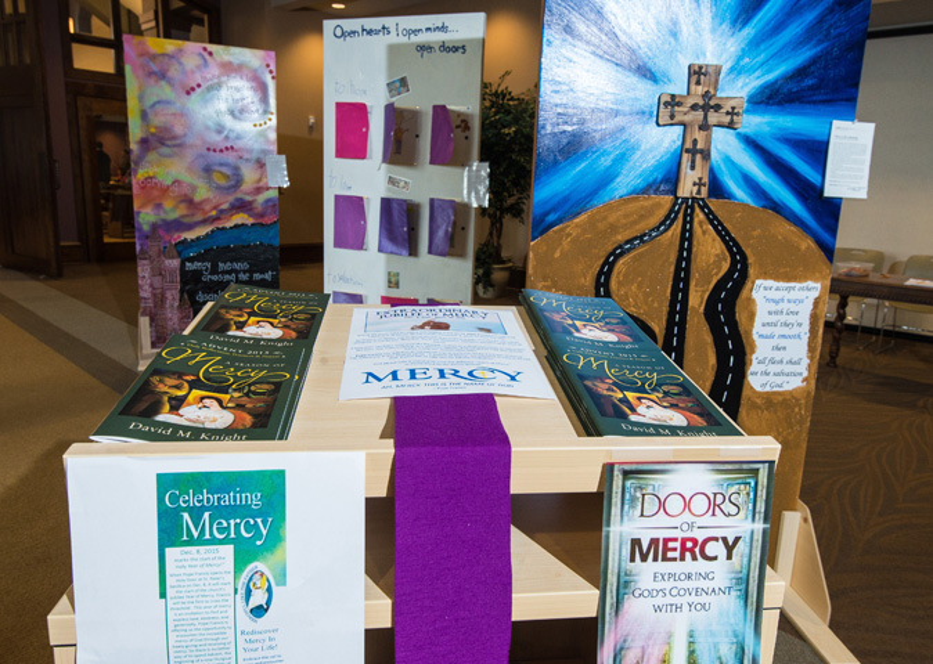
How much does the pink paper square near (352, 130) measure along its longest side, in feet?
My estimate is 0.8 ft.
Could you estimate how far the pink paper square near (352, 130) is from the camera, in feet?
I'd estimate 14.6 ft.
